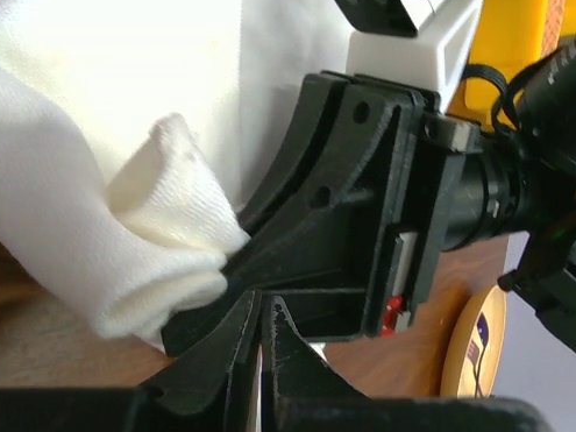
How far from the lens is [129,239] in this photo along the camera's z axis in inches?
4.76

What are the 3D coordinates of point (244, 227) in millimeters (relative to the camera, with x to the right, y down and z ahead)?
(-17, 5, 179)

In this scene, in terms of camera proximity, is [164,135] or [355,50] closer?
[164,135]

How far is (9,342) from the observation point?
0.139 meters

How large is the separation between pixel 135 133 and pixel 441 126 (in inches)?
4.20

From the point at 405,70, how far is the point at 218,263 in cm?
10.0

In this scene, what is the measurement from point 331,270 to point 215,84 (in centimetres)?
8.9

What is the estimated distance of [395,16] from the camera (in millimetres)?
165

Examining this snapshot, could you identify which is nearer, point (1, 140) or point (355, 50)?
point (1, 140)

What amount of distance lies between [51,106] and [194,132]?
60 mm

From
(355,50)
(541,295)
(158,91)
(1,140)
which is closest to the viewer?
(1,140)

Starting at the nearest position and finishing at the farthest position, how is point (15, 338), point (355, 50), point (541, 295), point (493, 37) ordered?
point (15, 338) < point (355, 50) < point (541, 295) < point (493, 37)

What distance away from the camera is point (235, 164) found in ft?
0.668

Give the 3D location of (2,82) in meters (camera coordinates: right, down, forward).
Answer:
(-0.077, -0.036, 0.122)

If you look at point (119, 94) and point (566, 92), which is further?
point (566, 92)

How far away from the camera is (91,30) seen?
14.3cm

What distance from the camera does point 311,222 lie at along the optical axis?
0.533 ft

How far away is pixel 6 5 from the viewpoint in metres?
0.123

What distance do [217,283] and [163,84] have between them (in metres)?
0.076

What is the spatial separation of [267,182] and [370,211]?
46 millimetres

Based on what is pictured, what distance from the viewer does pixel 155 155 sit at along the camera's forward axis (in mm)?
128

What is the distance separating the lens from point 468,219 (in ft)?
0.639

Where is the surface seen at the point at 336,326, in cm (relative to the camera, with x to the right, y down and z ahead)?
(2.0, 4.5, 18.3)
